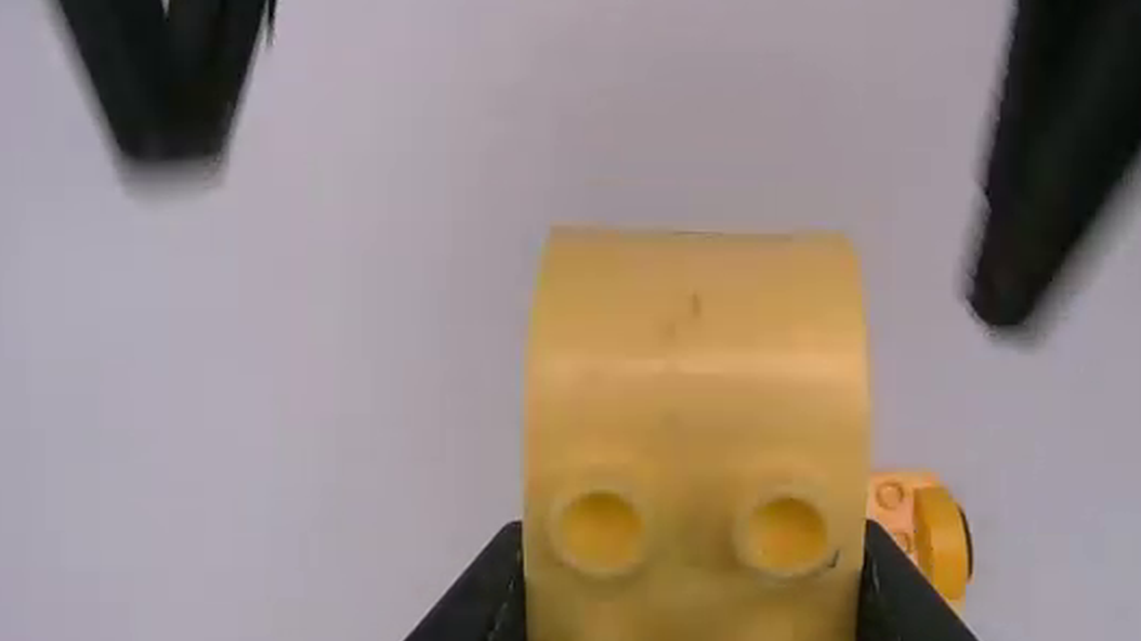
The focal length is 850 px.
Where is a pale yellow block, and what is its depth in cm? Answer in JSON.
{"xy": [700, 401], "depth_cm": 7.6}
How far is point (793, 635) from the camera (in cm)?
7.8
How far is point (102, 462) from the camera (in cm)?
32.2
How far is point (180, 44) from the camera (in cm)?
9.6
